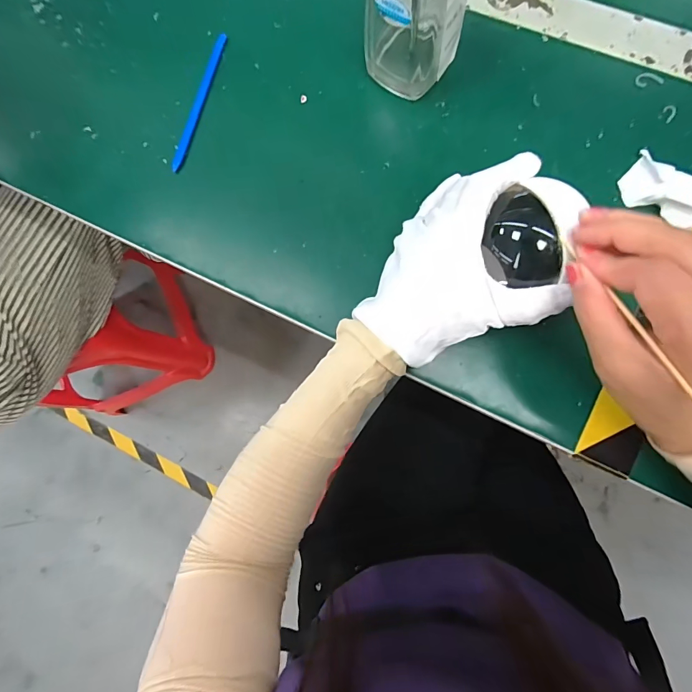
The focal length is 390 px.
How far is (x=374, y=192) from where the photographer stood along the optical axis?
320 millimetres

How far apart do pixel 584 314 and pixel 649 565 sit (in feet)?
3.580

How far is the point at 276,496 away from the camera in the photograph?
10.40 inches

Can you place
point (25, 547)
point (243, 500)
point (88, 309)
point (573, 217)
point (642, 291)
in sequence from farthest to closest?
1. point (25, 547)
2. point (88, 309)
3. point (243, 500)
4. point (573, 217)
5. point (642, 291)

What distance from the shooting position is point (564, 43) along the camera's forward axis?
1.059 ft

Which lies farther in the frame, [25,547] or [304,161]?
[25,547]

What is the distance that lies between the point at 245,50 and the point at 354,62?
3.95 inches

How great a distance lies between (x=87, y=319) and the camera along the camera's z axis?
0.613 m

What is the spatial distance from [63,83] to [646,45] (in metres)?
0.500

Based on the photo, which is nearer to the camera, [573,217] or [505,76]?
[573,217]

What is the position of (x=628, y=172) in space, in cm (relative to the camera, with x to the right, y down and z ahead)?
(21.4, -13.2, 30.6)

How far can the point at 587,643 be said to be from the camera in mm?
324

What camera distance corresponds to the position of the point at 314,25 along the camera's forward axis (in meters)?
0.334

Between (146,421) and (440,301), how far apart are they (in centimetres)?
108.6

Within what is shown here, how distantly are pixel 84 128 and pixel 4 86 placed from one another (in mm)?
98

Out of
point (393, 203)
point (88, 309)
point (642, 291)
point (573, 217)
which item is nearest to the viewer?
point (642, 291)

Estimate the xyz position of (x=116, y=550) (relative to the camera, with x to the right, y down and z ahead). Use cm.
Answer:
(-67.0, 59.3, 109.4)

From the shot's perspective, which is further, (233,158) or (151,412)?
(151,412)

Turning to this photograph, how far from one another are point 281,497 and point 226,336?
0.860 metres

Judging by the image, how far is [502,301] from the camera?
0.240m

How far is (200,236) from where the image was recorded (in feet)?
1.062

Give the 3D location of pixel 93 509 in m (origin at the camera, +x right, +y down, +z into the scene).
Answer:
(-0.746, 0.480, 1.105)

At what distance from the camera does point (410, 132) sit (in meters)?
0.318
